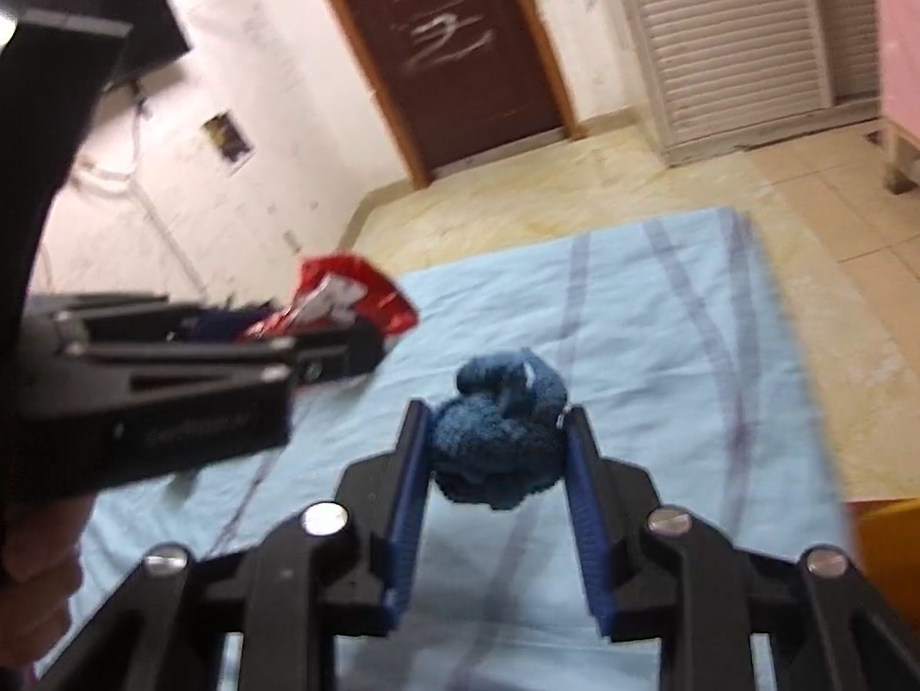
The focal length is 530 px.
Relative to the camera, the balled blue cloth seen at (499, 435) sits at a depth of 10.8 centimeters.
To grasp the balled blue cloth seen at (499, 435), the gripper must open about 2.9 centimeters.
